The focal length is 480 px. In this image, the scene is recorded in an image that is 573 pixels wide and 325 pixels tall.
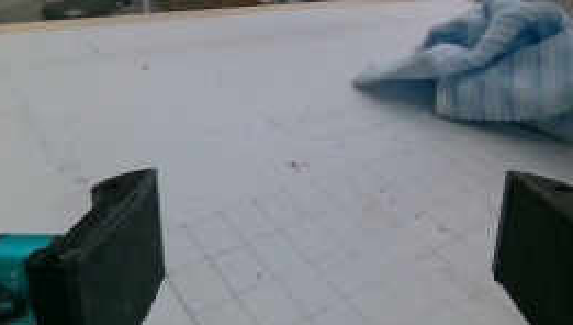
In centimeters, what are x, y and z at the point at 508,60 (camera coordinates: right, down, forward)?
(16.4, -7.6, 35.5)

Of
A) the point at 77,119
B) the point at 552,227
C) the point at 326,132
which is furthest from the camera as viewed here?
the point at 326,132

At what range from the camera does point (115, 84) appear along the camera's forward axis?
331 mm

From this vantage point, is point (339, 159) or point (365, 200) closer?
point (365, 200)

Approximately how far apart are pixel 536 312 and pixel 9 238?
0.095 metres

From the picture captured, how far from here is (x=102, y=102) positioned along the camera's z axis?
1.016 ft

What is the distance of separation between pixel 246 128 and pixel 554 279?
9.43 inches

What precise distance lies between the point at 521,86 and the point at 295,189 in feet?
0.652

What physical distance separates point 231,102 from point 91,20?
185 mm

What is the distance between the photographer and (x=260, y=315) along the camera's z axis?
18.7 centimetres

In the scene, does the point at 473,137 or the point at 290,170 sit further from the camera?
the point at 473,137

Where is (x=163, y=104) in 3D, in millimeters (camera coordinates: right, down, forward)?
(-82, -38, 317)

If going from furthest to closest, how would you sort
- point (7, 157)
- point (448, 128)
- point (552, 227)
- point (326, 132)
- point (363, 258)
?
point (448, 128) → point (326, 132) → point (7, 157) → point (363, 258) → point (552, 227)

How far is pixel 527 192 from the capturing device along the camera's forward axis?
0.092 meters

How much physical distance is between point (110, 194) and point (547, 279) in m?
0.081

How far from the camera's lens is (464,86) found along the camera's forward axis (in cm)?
35.9

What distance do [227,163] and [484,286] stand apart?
147mm

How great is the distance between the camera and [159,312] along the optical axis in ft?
0.594

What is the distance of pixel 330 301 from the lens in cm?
19.7

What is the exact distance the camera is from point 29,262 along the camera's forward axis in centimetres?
6.5

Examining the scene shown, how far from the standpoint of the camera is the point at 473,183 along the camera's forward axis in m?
0.289

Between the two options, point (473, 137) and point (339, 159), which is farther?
point (473, 137)

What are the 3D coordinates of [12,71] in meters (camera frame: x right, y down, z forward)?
(-0.188, -0.062, 0.326)
